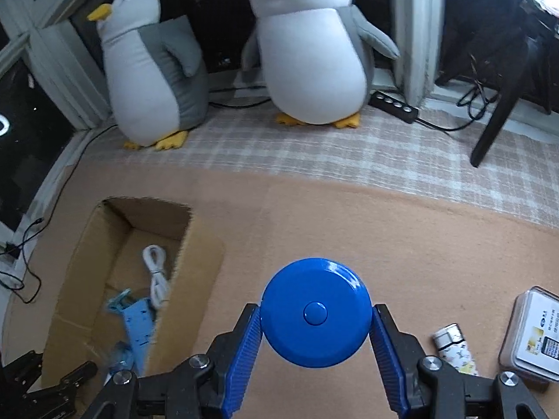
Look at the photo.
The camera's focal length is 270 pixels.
Should a gripper that must stay clear of the blue round disc located at <314, 307> avoid moving left from the black stand leg located at <511, 93>, as seen by the camera? Format: JSON
Answer:
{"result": "yes"}
To push the black stand leg located at <511, 93> away from the blue round disc located at <314, 307>, should I put my hand on the right or left side of the black stand leg located at <511, 93>, as seen from the camera? Format: JSON
Answer:
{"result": "left"}
Suppose the blue round disc located at <314, 307> and the black stand leg located at <511, 93> were shifted, keeping their distances from the camera, so it looked straight through both. Which would be in front, the blue round disc located at <314, 307> or the black stand leg located at <511, 93>? Format: JSON
Answer:
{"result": "the blue round disc"}
